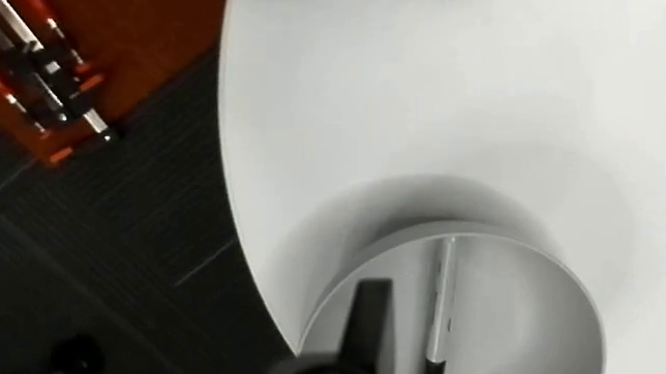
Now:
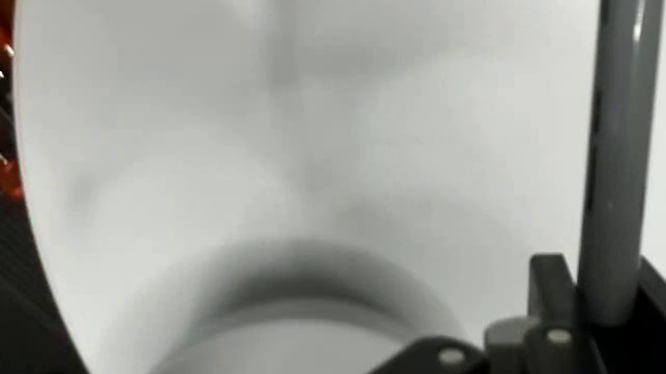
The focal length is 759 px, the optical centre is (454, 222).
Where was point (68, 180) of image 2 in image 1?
[256, 127]
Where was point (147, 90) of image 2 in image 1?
[324, 54]
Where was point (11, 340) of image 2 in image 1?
[40, 302]
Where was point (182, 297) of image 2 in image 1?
[336, 227]
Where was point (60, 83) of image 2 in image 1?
[257, 47]
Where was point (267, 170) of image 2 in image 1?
[412, 122]
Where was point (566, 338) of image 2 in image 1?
on the gripper
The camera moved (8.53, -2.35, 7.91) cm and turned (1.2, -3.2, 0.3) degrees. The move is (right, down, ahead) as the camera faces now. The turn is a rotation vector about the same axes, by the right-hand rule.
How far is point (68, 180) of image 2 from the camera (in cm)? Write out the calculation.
Match in image 1: (256, 127)
Lens distortion: small
With the camera's turn undone = (256, 127) rotated by (-1.2, 3.2, -0.3) degrees = (301, 145)
Shift in x = 301 − 68 = 233 px
Pixels from centre = 301 − 454 = -153 px
Depth = (focal length × move right − pixels from centre × move ahead) / shift = (759 × 8.53 − (-153) × 7.91) / 233 = (6474.27 − (-1210.23)) / 233 = 7684.5 / 233 = 33.0 cm
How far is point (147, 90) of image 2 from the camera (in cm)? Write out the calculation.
Match in image 1: (324, 54)
Lens distortion: small
With the camera's turn undone = (324, 54) rotated by (-1.2, 3.2, -0.3) degrees = (367, 72)
Shift in x = 367 − 147 = 220 px
Pixels from centre = 367 − 454 = -87 px
Depth = (focal length × move right − pixels from centre × move ahead) / shift = (759 × 8.53 − (-87) × 7.91) / 220 = (6474.27 − (-688.17)) / 220 = 7162.44 / 220 = 32.6 cm
